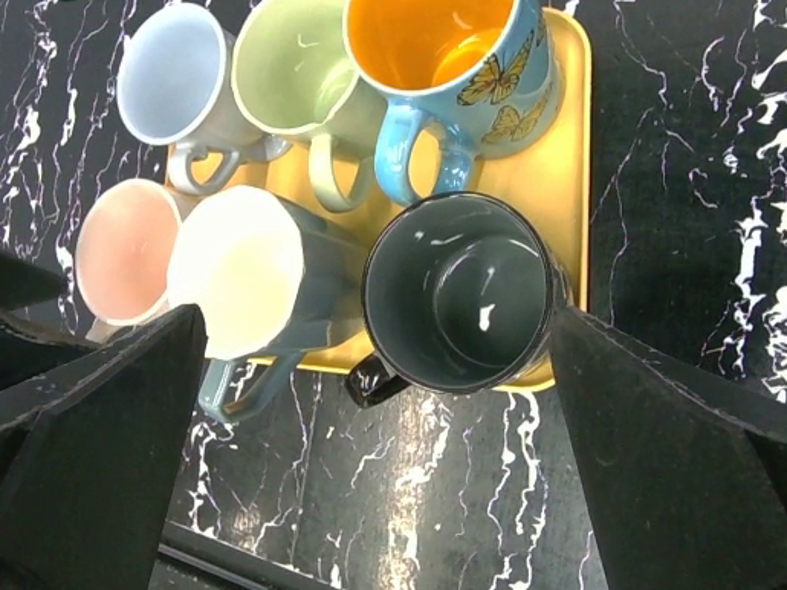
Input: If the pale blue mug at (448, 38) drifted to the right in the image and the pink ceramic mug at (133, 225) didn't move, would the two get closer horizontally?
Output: no
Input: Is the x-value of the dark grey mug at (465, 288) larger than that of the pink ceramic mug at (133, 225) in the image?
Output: yes
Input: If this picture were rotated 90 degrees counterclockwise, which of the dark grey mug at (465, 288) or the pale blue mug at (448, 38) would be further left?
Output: the pale blue mug
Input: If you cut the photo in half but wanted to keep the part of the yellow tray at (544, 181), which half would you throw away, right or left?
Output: left
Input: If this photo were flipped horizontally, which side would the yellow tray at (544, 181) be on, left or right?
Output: left
